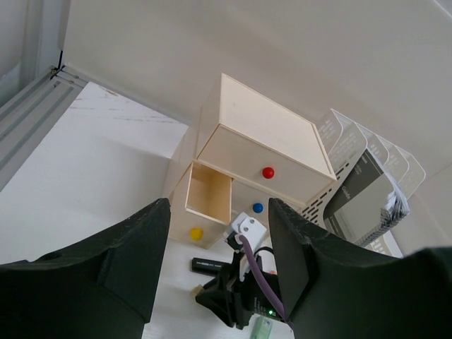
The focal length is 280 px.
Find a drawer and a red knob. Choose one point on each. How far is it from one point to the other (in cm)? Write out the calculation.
Drawer: pixel (200, 199), depth ≈ 49.1 cm
Red knob: pixel (267, 172), depth ≈ 43.9 cm
Difference in the image plane ≈ 12.1 cm
Depth difference = 49.1 - 43.9 = 5.2 cm
Total distance = √(difference in the image plane² + depth difference²) = √(12.1² + 5.2²) = 13.2 cm
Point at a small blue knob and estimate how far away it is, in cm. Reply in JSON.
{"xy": [258, 207], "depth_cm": 49.8}
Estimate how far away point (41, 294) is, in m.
0.05
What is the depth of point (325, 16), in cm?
61.0
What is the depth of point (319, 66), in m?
0.69
